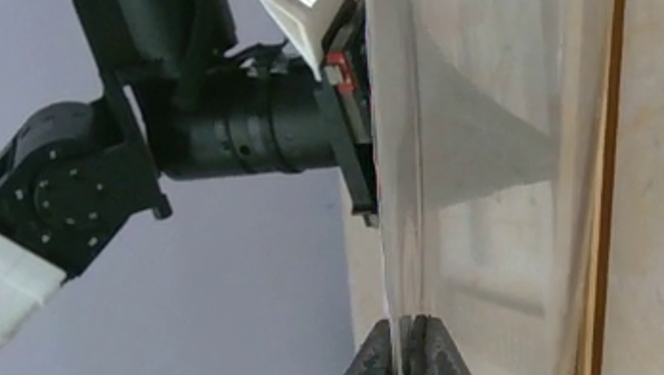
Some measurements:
i need the depth for pixel (596, 247)

40.2 cm

I'd like to know the distance between pixel (161, 236) and pixel (198, 337).

11.4 cm

Q: distance between pixel (596, 247) and pixel (18, 207)?

28.1 cm

